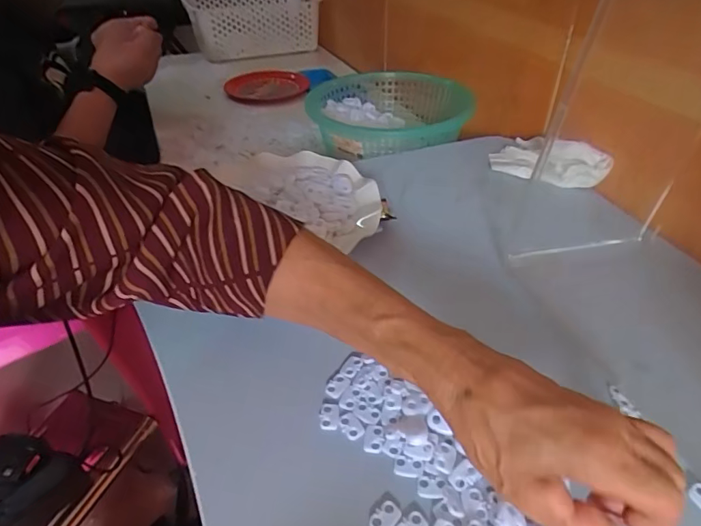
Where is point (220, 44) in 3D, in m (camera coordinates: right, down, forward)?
(-0.319, -0.536, 1.176)

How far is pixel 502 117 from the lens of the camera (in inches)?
27.08

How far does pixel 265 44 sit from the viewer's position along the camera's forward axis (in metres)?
1.17

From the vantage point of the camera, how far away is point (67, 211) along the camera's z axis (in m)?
0.24

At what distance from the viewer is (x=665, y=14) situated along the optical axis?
33.7cm

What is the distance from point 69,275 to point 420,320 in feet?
0.64

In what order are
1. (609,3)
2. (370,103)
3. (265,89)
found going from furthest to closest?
(265,89) > (370,103) > (609,3)

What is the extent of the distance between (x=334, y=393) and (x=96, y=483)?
697 millimetres

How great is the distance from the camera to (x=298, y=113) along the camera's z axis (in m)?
0.83

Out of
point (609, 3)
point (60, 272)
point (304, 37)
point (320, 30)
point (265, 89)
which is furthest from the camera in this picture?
point (320, 30)

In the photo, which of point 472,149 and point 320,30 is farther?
point 320,30

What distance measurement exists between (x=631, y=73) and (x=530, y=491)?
349mm

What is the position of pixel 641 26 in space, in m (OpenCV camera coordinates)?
(0.213, -0.173, 0.336)

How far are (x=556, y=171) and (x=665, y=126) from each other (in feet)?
0.40

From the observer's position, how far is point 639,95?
16.25 inches

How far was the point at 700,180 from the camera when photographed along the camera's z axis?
0.39 m

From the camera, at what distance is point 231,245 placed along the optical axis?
0.30 meters

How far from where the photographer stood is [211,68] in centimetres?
114.1

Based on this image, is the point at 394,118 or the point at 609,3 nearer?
the point at 609,3

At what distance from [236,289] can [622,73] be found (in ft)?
1.18

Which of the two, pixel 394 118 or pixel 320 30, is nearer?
pixel 394 118

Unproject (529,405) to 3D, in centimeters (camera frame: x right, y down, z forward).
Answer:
(8.6, 6.9, 22.4)

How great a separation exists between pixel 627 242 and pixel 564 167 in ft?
0.41
